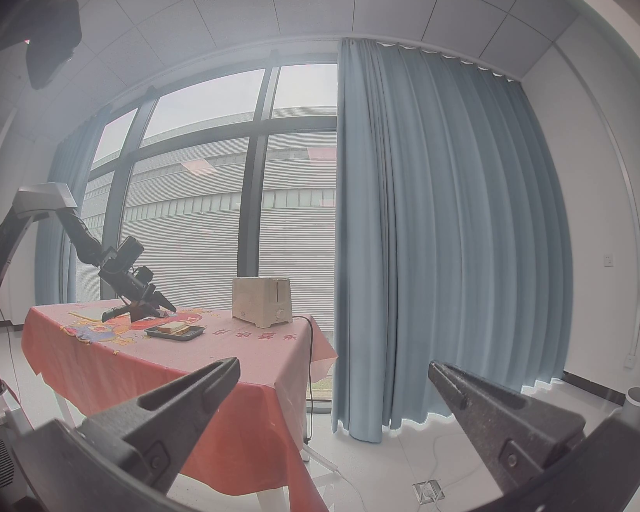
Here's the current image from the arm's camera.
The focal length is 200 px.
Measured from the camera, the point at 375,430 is 87 centimetres away.
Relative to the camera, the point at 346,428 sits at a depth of 96 centimetres.
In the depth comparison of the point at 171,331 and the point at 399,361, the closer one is the point at 171,331.
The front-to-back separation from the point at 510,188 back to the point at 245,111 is 38 centimetres.
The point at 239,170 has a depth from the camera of 133 centimetres.
